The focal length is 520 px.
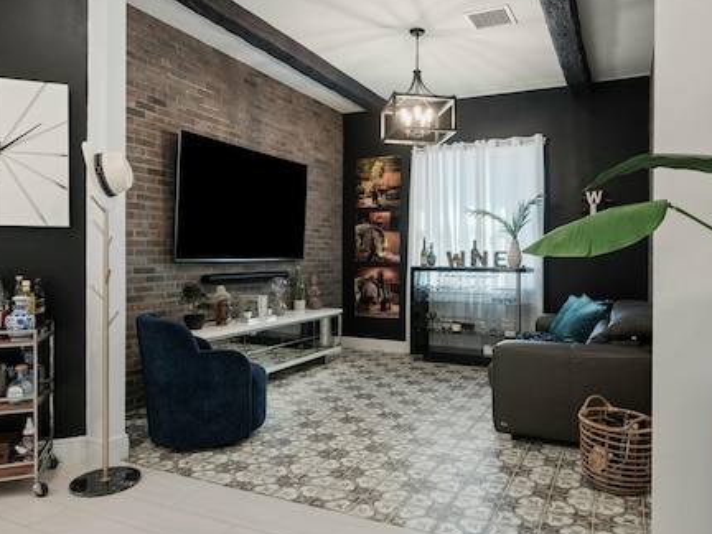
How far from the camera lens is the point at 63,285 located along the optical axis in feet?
10.1

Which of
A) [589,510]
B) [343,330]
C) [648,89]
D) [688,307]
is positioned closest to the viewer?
[688,307]

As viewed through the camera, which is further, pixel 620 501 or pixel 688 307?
pixel 620 501

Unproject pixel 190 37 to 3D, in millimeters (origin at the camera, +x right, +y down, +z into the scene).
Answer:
(-1394, -1952, 4466)

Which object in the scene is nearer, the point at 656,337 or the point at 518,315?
the point at 656,337

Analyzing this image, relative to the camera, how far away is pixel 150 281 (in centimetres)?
417

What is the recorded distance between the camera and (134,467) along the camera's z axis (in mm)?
2995

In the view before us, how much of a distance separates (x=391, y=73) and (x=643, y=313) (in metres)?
3.47

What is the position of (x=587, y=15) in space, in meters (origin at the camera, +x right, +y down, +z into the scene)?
(1.79, -1.93, 3.88)

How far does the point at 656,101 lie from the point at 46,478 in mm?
3374

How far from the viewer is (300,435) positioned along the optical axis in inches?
137

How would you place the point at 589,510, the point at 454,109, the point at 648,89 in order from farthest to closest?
1. the point at 648,89
2. the point at 454,109
3. the point at 589,510

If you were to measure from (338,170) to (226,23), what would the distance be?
2.78 m

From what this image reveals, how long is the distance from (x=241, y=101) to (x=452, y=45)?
206cm

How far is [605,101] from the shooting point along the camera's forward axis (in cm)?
529

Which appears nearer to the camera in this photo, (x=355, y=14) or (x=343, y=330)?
(x=355, y=14)

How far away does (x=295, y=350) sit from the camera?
5219 millimetres

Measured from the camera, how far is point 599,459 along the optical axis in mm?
2632

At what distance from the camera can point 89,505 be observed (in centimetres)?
255

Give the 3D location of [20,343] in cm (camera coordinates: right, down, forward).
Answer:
(-161, 37, 261)

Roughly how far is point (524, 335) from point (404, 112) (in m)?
2.38

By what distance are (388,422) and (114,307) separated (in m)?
1.97

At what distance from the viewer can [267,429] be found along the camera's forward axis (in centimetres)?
360
